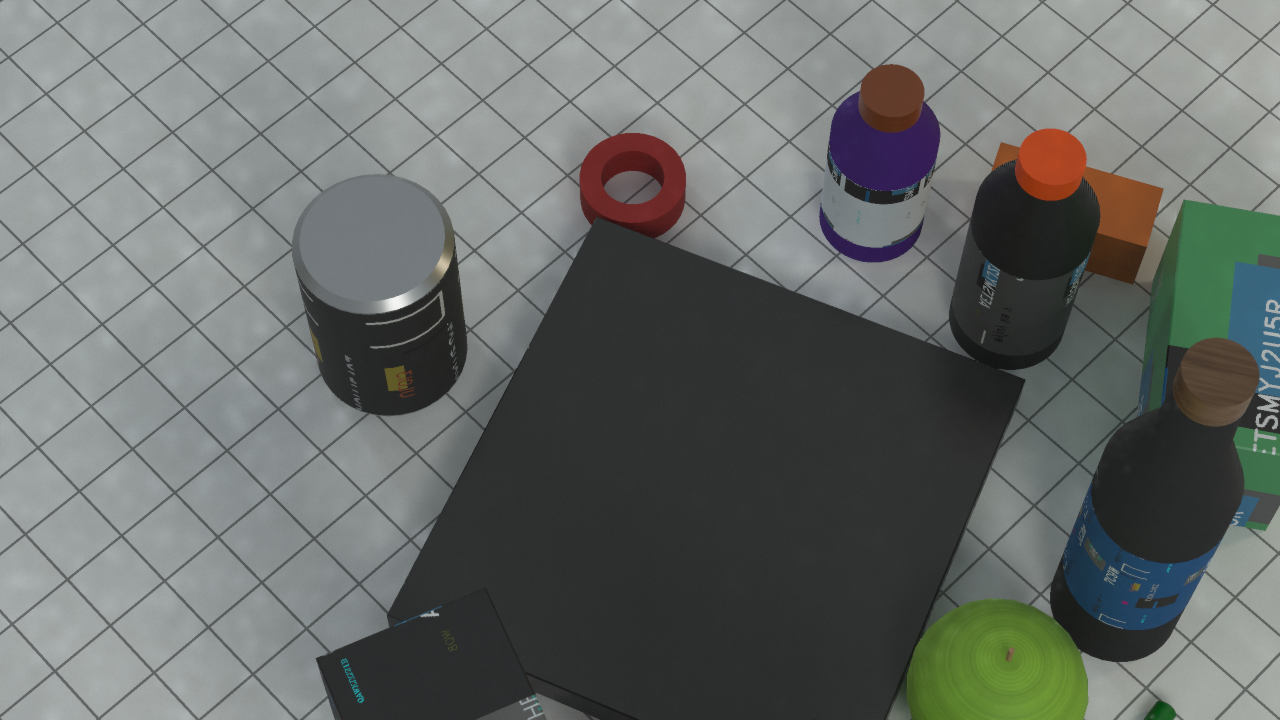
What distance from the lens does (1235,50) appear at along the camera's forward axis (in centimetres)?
128.3

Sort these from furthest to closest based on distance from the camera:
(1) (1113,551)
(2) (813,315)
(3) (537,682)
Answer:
(2) (813,315) → (3) (537,682) → (1) (1113,551)

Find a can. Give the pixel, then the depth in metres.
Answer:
(382, 293), 1.084 metres

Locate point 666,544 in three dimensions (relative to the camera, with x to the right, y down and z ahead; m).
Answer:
(0.012, 0.086, 1.124)

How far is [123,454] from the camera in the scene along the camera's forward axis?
3.831ft

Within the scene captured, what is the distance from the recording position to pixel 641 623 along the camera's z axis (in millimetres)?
1105

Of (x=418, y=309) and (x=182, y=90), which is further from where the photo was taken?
(x=182, y=90)

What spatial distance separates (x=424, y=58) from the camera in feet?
4.193

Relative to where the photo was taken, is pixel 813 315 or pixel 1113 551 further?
pixel 813 315

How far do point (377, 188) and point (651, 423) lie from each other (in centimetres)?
17.2

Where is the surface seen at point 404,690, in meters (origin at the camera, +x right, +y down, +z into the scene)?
(-0.089, 0.124, 0.909)

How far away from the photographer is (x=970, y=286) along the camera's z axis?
3.775ft

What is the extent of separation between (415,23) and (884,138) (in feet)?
0.945

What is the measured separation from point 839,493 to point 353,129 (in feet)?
1.071

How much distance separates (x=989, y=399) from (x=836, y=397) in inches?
2.89

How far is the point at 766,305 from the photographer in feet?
3.886

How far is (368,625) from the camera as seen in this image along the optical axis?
3.696 feet

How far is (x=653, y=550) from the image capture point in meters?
1.123
